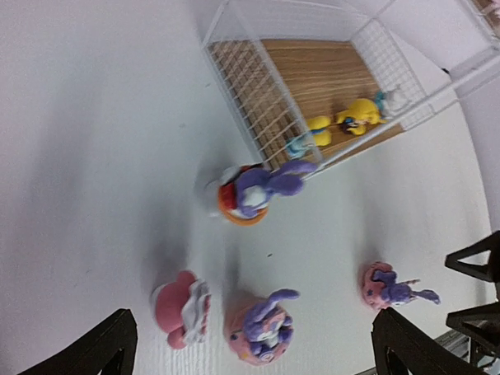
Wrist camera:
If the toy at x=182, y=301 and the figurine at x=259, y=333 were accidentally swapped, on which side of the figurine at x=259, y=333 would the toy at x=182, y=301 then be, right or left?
right
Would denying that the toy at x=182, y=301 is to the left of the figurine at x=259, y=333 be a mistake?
yes
